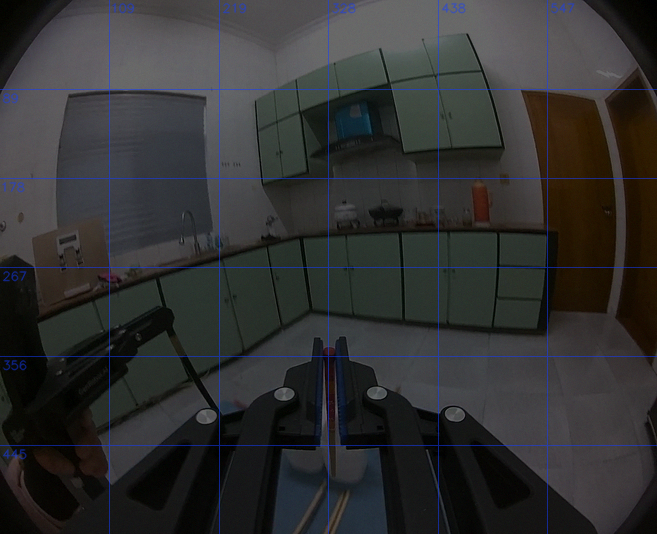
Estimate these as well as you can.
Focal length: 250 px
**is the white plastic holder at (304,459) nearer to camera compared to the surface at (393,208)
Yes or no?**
yes

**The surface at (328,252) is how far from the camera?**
approximately 2.22 metres

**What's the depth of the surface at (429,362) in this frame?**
approximately 1.45 metres

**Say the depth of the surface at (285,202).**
approximately 2.88 metres

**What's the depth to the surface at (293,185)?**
approximately 2.81 metres

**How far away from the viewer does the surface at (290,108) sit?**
approximately 2.09 metres

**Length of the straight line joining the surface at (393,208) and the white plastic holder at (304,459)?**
approximately 2.00 metres

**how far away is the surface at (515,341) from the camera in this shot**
approximately 1.41 metres

